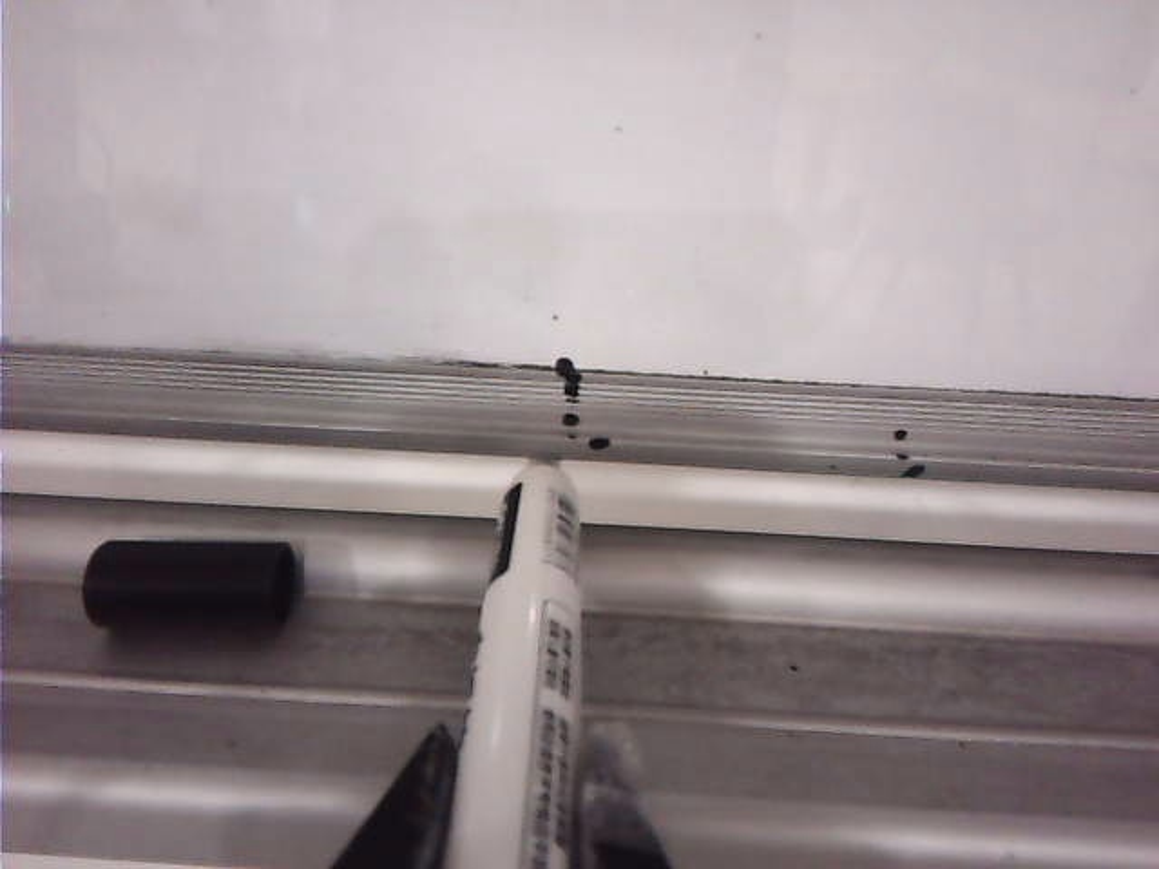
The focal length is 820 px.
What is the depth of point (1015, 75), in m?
0.13
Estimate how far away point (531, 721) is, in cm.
9.7
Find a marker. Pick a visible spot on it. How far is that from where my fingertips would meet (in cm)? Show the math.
Where the fingertips would meet: pixel (512, 752), depth: about 9.6 cm
Marker: pixel (517, 755), depth: about 9.1 cm
Forward = object depth - fingertip depth = 9.1 - 9.6 = -0.5 cm
Right of the fingertips: about 0.1 cm
Down from the fingertips: about -0.1 cm
Straight-line distance = sqrt(forward^2 + right^2 + down^2) = sqrt((-0.5)^2 + 0.1^2 + (-0.1)^2) = 0.5 cm
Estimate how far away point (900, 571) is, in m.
0.16
